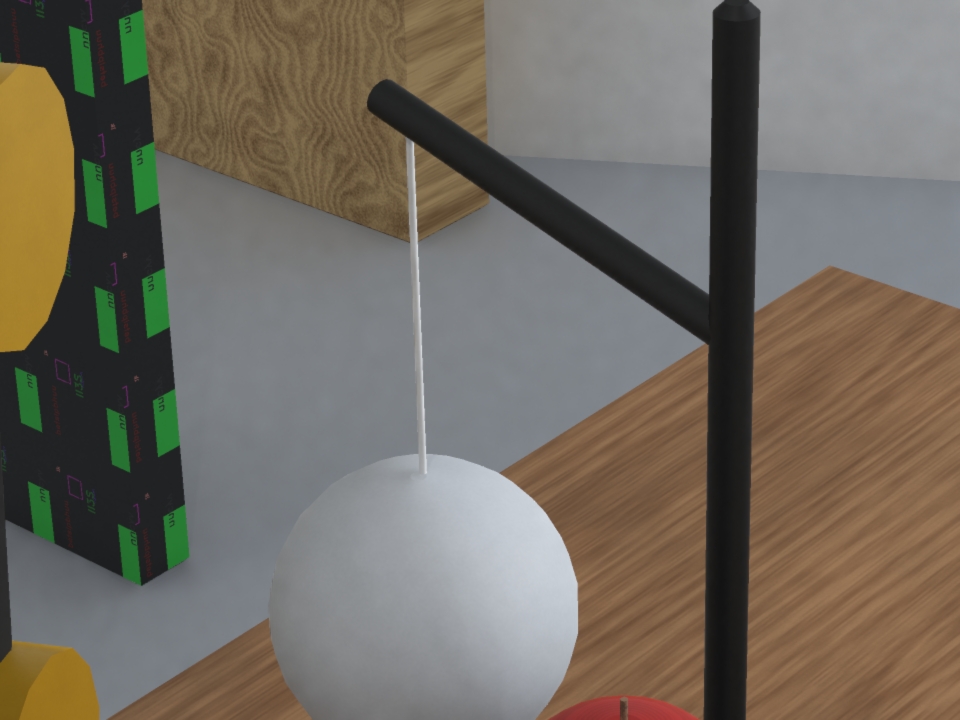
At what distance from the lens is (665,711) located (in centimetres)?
95.3

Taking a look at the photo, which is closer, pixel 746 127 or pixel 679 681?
pixel 746 127

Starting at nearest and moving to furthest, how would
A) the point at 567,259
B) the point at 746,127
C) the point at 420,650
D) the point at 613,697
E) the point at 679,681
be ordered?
the point at 746,127, the point at 420,650, the point at 613,697, the point at 679,681, the point at 567,259

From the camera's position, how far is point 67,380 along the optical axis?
2501 mm

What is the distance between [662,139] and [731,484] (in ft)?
8.91

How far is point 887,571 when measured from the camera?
1157 mm

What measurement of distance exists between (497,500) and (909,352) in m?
0.71

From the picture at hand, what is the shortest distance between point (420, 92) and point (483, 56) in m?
0.10

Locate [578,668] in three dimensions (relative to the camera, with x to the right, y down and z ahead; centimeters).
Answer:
(3.6, 11.4, 110.5)

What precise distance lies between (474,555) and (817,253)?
8.140 feet

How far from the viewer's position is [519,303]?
9.806ft

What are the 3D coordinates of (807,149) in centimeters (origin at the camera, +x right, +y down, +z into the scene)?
(35.2, -22.6, 322.5)

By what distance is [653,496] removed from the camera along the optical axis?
1.21m

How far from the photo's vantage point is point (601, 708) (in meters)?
0.95

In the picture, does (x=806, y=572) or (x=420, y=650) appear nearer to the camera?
(x=420, y=650)

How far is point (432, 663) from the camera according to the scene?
61.3 centimetres

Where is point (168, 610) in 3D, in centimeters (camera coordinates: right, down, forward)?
(-26.2, 21.1, 251.9)

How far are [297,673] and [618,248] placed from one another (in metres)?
0.13

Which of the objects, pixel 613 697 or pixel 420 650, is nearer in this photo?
pixel 420 650

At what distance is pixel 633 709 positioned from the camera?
3.125 ft

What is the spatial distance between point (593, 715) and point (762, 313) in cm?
42.6

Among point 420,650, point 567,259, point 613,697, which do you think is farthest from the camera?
point 567,259

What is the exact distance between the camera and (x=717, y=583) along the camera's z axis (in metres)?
0.56
